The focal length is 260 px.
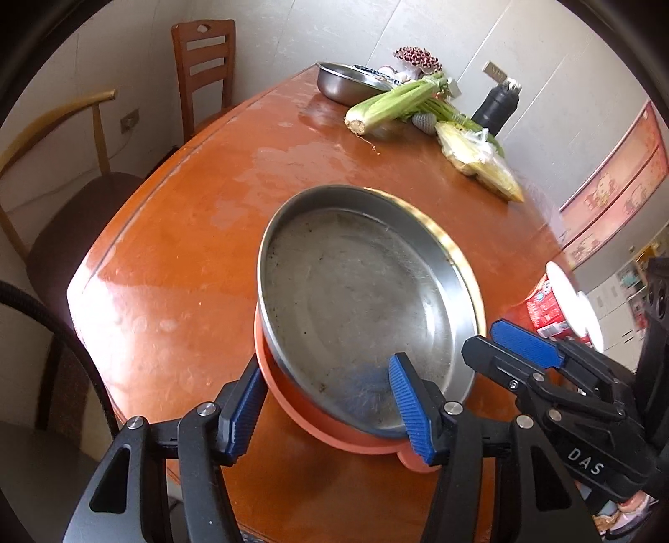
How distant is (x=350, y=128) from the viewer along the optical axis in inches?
12.56

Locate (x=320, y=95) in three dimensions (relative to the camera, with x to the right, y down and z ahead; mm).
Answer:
(-23, -387, 398)

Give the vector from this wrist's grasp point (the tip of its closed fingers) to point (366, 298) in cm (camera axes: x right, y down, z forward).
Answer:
(1.9, -3.1, 1.1)

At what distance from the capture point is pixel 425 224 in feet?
0.552

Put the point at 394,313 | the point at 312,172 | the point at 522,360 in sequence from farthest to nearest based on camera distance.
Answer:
1. the point at 312,172
2. the point at 394,313
3. the point at 522,360

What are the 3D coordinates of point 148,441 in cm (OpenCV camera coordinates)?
(-6.0, 4.9, 5.7)

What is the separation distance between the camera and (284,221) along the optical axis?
0.412 feet

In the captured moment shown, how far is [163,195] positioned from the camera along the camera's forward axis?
0.165 metres

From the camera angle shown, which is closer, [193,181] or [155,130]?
[193,181]

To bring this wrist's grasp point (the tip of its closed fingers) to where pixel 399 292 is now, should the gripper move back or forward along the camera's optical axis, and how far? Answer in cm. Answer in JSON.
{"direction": "forward", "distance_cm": 2.2}

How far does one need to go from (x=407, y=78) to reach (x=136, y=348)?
1.020m

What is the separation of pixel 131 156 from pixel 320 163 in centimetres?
107.1

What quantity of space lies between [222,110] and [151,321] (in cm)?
121.0

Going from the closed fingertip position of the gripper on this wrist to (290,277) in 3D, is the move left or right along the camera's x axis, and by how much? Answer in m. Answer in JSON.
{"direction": "left", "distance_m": 0.020}

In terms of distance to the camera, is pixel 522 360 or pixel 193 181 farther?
pixel 193 181

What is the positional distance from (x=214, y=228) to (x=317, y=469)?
167 mm

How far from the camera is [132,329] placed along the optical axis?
11.3 centimetres

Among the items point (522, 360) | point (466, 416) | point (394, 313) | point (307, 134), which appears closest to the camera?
point (466, 416)

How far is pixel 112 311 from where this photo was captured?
11.2 cm

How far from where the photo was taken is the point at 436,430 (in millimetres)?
68

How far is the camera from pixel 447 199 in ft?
1.026

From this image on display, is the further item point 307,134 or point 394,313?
point 307,134

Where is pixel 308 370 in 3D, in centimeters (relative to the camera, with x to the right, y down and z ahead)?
(-1.0, 3.5, 11.0)

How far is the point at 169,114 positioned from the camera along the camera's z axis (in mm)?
848

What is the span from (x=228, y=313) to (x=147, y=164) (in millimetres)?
1272

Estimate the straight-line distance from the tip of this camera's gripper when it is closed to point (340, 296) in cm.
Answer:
3.3

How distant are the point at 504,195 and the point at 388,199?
18.05 inches
